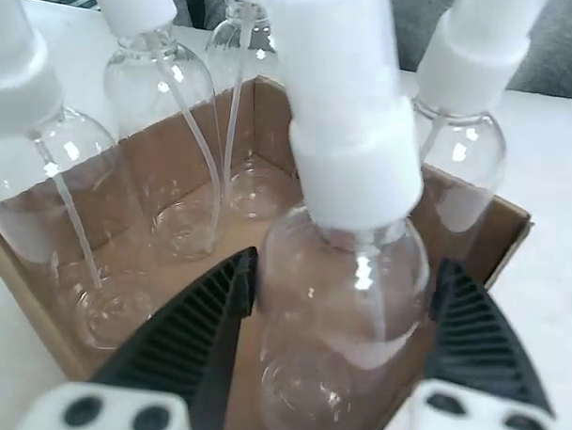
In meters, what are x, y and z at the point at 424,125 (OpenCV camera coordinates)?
(0.040, -0.026, 0.126)

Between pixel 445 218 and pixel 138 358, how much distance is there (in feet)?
0.352

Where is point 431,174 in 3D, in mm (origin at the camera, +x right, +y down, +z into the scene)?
(45, -13, 133)

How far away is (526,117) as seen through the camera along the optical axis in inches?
12.28

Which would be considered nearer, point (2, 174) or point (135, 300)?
point (2, 174)

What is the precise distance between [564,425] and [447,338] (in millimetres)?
112

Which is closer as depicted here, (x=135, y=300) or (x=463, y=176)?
(x=463, y=176)

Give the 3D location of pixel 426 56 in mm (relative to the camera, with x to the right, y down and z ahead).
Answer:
(38, -43, 117)

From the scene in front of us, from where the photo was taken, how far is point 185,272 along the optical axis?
21.3 cm

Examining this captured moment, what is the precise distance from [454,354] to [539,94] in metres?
0.319

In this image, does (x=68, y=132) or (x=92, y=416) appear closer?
(x=92, y=416)

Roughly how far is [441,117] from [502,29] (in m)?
0.029

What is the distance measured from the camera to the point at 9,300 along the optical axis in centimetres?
21.6

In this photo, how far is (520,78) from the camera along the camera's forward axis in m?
0.342

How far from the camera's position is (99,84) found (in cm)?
35.2

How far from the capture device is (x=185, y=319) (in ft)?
0.338

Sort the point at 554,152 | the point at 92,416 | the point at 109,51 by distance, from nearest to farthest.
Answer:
the point at 92,416, the point at 554,152, the point at 109,51

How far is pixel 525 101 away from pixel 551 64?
0.132 feet

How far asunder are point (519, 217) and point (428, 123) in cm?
7.2

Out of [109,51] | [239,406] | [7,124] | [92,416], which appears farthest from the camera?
[109,51]

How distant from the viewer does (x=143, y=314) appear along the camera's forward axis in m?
0.196

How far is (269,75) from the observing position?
179mm

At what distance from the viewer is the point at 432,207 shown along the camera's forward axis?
0.477ft
